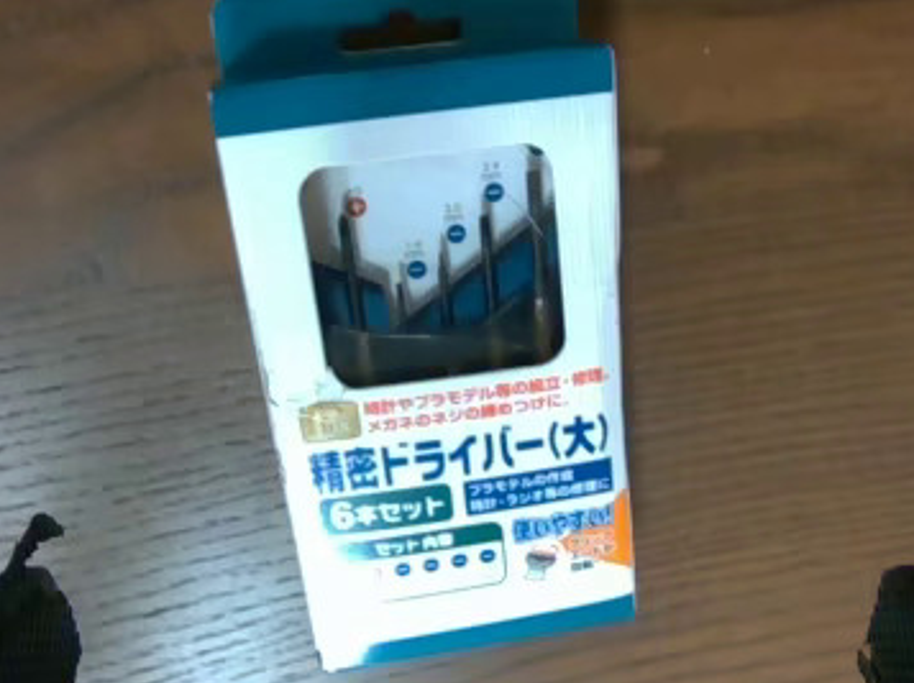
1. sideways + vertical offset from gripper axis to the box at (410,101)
left 1cm, up 5cm
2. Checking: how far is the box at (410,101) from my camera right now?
16cm
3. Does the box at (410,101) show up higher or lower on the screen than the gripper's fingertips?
higher
